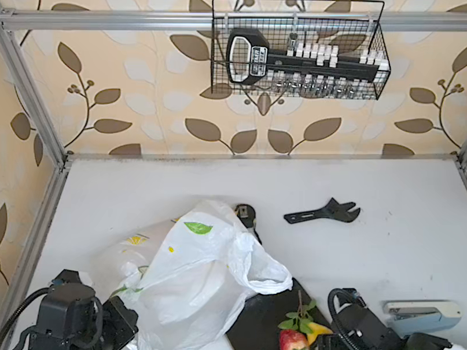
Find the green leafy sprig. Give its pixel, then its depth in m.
(301, 319), 0.858 m
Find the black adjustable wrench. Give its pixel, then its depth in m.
(346, 212), 1.095 m
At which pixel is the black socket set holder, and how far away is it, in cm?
(250, 56), 85.5 cm
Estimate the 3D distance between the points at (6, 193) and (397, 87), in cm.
99.5
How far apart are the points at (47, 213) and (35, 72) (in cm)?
36.9
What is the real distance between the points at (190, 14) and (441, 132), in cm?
76.1
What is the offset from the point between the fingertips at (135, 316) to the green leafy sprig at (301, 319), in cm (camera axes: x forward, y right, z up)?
13.3, 30.3, -4.3
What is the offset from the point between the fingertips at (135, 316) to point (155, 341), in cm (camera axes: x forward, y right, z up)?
5.4, 2.4, -6.0
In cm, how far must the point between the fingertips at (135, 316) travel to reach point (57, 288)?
22.2
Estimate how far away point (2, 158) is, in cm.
99.5
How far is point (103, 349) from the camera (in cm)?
59.0
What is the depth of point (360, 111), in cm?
114.3
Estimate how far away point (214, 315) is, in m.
0.89
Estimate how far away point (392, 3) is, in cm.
92.3
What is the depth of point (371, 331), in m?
0.64
